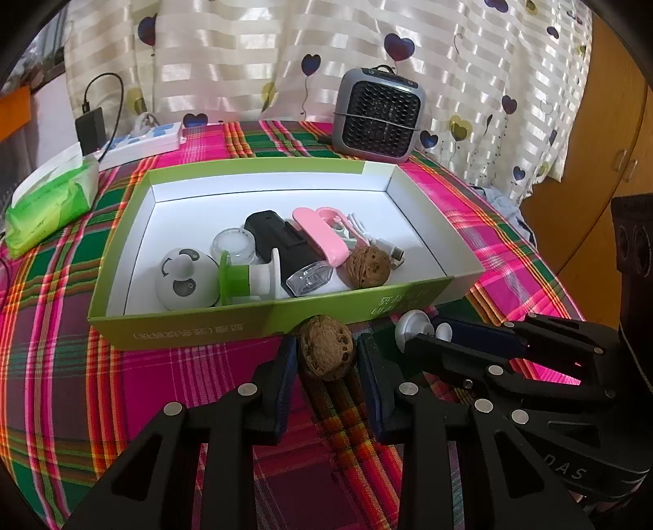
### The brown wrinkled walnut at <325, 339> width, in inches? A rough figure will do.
It measures about 1 in.

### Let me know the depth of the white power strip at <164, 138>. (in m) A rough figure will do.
0.25 m from the camera.

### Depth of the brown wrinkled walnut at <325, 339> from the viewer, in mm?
Around 108 mm.

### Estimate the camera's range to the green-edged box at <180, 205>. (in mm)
I'd estimate 187 mm.

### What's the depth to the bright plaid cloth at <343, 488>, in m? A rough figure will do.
0.09 m.

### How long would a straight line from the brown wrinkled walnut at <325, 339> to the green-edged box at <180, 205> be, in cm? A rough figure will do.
My estimate is 18 cm.

